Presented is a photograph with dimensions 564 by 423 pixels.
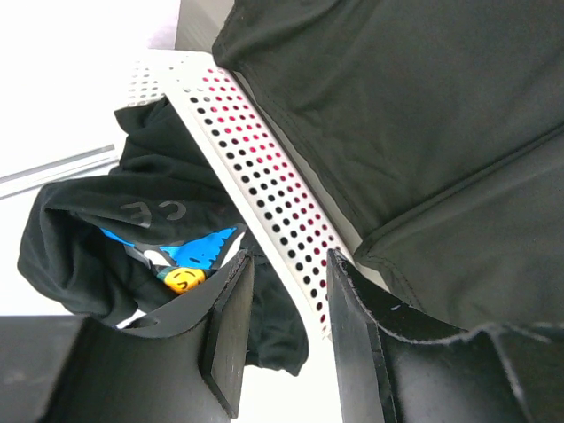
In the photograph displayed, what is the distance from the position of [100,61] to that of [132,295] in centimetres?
24.8

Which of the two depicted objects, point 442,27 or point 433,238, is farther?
point 433,238

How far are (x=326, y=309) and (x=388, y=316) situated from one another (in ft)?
0.685

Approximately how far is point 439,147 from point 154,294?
0.263 metres

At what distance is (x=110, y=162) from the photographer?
0.474m

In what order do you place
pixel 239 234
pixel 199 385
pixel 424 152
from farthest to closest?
pixel 239 234
pixel 424 152
pixel 199 385

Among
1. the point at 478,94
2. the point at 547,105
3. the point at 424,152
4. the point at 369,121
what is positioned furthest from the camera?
the point at 369,121

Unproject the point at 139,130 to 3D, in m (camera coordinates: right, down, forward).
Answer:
(-0.147, -0.084, 0.359)

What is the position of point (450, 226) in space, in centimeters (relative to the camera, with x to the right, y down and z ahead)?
(11.1, 1.0, 22.4)

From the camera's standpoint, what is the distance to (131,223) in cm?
23.9

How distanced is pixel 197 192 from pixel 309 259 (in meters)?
0.107

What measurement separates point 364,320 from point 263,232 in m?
0.187

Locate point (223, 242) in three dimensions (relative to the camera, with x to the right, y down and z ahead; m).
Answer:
(-0.048, 0.026, 0.286)

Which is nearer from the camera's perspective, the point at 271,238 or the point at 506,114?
the point at 506,114

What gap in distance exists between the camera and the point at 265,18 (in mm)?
275

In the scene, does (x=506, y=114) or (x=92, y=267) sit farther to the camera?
(x=92, y=267)

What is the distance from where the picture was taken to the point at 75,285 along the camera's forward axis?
25.2cm

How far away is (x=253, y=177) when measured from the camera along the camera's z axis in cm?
28.4

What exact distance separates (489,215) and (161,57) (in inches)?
11.33

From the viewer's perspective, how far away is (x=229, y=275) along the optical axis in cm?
11.0

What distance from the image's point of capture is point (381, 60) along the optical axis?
21.9 cm

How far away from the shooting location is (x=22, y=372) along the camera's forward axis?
0.032 metres

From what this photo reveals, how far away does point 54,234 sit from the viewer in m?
0.233
